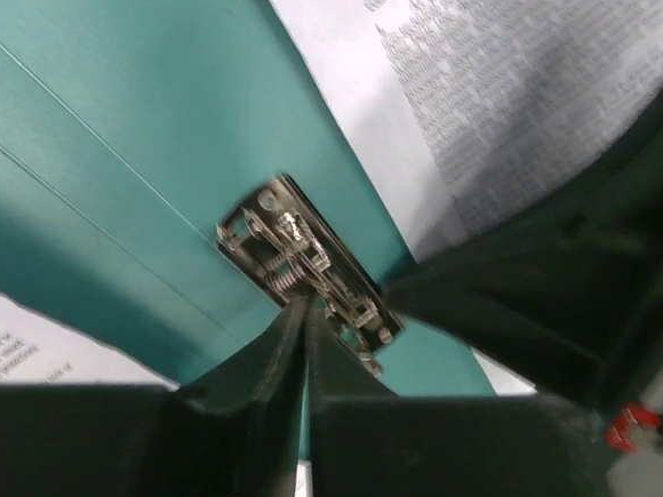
Tell me the distance between the camera and the surface at column 210, row 89.
128mm

Tell me the distance between the camera and the surface at column 166, row 185.
136mm

Tell me the distance between the camera and the surface at column 416, row 208.
171mm

Tell me the distance between the camera and the surface at column 646, row 98.
182mm

